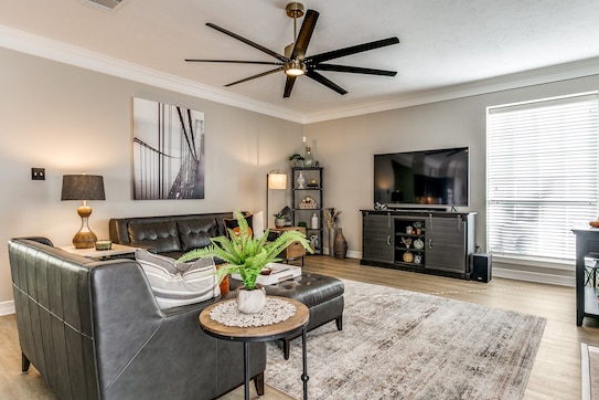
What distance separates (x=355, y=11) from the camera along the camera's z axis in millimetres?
3086

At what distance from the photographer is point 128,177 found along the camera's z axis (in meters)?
4.51

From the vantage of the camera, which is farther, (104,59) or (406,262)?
(406,262)

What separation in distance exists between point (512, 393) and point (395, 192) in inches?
160

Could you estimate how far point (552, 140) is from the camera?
186 inches

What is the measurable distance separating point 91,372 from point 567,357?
312 cm

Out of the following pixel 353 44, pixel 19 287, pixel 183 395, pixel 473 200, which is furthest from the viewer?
pixel 473 200

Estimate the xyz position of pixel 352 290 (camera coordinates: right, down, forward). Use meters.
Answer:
(0.66, 1.11, 4.42)

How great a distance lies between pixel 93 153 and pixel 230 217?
2021 millimetres

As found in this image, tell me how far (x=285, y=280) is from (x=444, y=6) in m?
2.76

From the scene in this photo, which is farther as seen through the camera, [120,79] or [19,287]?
[120,79]

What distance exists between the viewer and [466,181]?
529 centimetres

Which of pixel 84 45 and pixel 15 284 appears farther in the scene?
pixel 84 45

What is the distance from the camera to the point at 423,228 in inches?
219

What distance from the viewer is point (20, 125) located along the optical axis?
365 cm

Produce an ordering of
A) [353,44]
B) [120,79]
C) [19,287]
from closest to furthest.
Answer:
[19,287]
[353,44]
[120,79]

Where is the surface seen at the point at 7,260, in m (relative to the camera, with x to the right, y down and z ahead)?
(-2.98, 0.61, 3.64)

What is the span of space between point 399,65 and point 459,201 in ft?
7.46

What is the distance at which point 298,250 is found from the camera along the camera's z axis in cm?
583

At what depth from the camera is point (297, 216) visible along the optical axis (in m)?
7.20

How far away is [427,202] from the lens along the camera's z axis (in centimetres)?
566

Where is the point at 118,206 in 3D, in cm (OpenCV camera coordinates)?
(-226, 7, 443)

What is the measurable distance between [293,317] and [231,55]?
11.3ft
